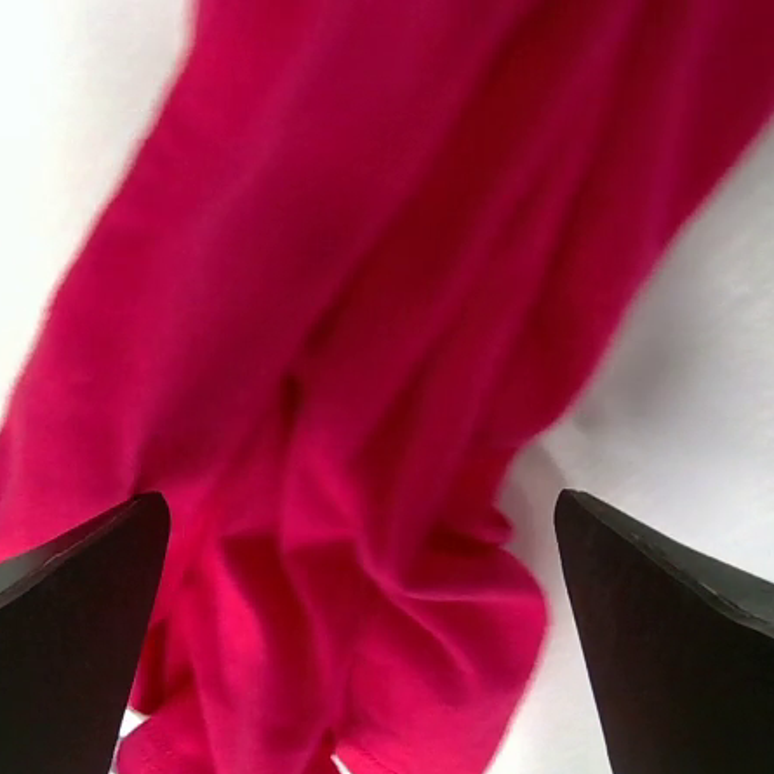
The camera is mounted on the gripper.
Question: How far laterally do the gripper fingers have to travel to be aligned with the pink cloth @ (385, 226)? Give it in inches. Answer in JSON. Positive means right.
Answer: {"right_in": 0.2}

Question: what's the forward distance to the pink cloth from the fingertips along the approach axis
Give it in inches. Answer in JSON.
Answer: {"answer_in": 1.3}

